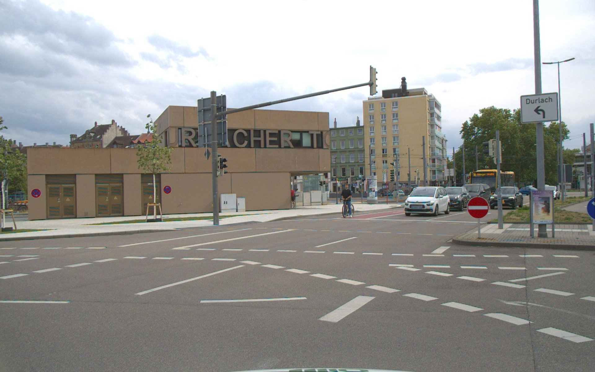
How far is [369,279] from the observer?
27.4 ft

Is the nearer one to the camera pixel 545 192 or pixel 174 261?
pixel 174 261

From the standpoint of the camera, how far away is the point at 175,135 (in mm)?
36356

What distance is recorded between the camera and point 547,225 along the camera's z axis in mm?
19024

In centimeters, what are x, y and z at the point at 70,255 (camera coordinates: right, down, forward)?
(-553, 164, 1192)

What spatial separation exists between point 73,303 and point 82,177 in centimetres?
2950

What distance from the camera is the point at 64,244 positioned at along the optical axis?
1492cm

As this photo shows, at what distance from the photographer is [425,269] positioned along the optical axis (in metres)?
9.50

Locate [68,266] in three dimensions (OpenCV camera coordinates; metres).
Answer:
(-4.71, 1.60, 10.08)

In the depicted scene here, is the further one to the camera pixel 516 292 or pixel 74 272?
pixel 74 272

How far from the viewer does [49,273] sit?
9258mm

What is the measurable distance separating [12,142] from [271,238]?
1832 cm

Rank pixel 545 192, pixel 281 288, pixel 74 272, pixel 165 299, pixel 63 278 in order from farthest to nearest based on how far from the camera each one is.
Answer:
pixel 545 192 → pixel 74 272 → pixel 63 278 → pixel 281 288 → pixel 165 299

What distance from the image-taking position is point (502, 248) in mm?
12473

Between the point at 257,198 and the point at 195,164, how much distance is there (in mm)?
5332

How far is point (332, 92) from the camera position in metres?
21.6

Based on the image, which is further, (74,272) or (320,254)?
(320,254)

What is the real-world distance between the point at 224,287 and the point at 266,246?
5.49m

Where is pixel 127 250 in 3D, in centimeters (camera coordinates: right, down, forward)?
(-443, 163, 1266)

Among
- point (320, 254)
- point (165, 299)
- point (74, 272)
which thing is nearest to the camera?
point (165, 299)

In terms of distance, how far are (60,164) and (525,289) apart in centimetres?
3236

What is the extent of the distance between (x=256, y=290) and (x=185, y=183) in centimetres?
2997

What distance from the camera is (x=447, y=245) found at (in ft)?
43.5
